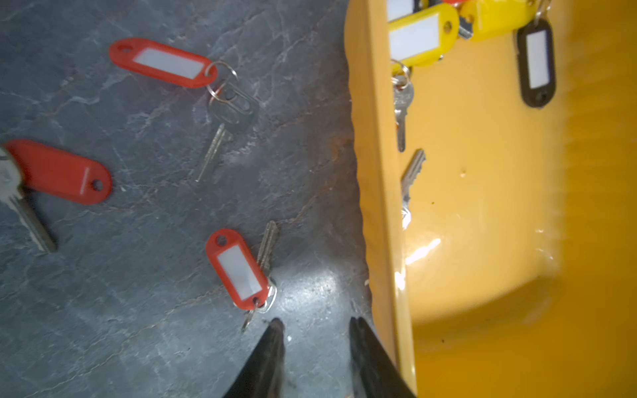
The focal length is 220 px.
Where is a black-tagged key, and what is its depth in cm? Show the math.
Location: (534, 37)
Endpoints: (518, 64), (554, 62)
Span in pixels = sqrt((554 - 518)**2 + (64 - 62)**2) = 36 px
Real span ~ 2.2 cm
Depth = focal length * real span / span in pixels = 220 * 2.2 / 36 = 13.4 cm
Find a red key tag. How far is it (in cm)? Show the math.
Location: (244, 279)
Endpoints: (216, 231), (259, 305)
Span in pixels = sqrt((259 - 216)**2 + (305 - 231)**2) = 86 px
Real span ~ 4.9 cm
Depth = focal length * real span / span in pixels = 220 * 4.9 / 86 = 12.5 cm
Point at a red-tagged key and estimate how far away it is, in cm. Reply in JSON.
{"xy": [142, 55], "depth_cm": 10.8}
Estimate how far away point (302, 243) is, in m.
0.138
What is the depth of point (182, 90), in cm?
11.9
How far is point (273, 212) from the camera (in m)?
0.133
